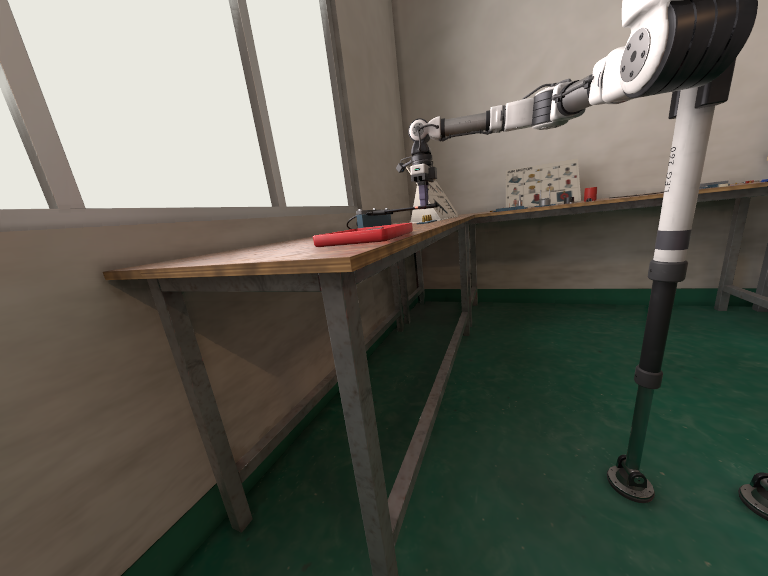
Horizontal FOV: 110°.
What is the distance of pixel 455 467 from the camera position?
0.868m

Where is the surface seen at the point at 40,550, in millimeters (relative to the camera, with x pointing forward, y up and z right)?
(483, -471, -616)

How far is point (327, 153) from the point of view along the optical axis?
1.389 m

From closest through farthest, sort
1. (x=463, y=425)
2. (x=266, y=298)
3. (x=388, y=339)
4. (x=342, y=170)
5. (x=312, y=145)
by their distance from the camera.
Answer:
(x=266, y=298) < (x=463, y=425) < (x=312, y=145) < (x=342, y=170) < (x=388, y=339)

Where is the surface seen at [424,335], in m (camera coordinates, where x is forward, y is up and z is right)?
(1.838, -0.324, 0.277)

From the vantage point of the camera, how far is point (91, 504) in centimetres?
54.3

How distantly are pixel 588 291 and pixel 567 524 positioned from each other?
5.902 feet

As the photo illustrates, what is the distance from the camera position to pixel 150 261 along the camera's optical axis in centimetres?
63.5

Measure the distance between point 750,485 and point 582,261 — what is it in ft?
5.084

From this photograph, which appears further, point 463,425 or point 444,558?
point 463,425

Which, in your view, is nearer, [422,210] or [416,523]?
[416,523]

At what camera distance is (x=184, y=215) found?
0.729 metres

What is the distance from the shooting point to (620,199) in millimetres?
1345

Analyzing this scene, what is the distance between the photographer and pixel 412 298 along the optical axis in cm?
214.8

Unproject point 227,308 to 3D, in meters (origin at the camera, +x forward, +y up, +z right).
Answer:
(0.811, -0.062, -0.471)

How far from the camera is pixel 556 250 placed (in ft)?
6.646

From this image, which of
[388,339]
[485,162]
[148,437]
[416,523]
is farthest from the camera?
[485,162]

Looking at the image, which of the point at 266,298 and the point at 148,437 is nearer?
the point at 148,437

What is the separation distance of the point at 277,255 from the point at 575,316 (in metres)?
2.068

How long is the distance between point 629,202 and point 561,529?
1.492 meters

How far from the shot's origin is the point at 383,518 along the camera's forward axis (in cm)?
51.1

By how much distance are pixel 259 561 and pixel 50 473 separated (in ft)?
1.630

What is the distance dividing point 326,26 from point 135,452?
1855 mm
